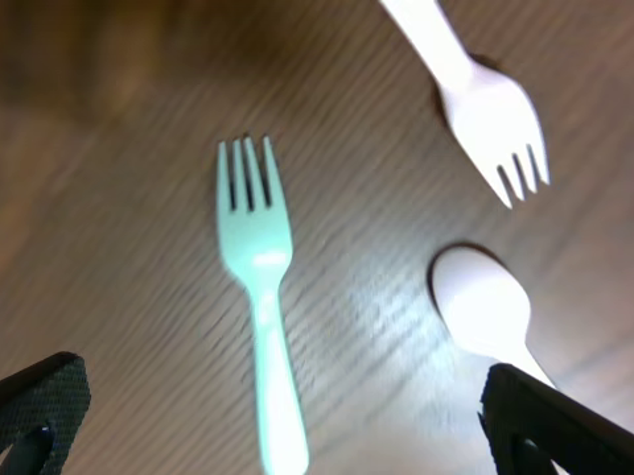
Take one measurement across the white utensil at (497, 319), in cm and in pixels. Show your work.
Physical size ≈ 3.5 cm
Edge pixels: (449, 333), (529, 310)
Size in the image = √((529 − 449)² + (333 − 310)²) = 83 px
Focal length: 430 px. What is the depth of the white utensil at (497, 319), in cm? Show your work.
Depth = focal length × physical size / size in the image = 430 × 3.5 / 83 = 18.1 cm
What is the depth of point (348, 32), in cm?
14.1
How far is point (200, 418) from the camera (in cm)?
19.5
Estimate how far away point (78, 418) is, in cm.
9.4
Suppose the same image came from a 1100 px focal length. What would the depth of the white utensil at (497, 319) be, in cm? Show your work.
Depth = focal length × physical size / size in the image = 1100 × 3.5 / 83 = 46.4 cm
